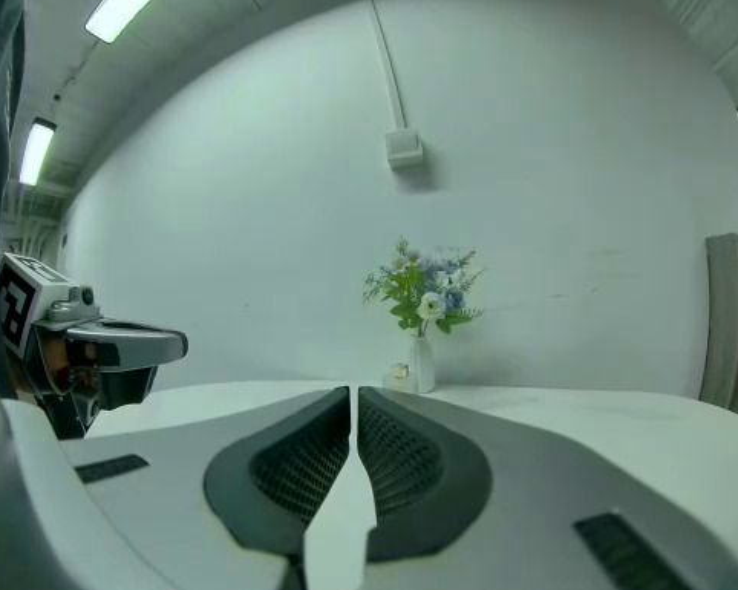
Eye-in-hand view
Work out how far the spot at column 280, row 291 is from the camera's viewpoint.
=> It's about 65.1 cm away.
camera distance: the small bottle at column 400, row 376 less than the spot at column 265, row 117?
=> yep
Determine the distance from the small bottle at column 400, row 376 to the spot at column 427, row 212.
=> It comes to 38.6 cm.
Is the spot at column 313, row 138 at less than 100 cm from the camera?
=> yep
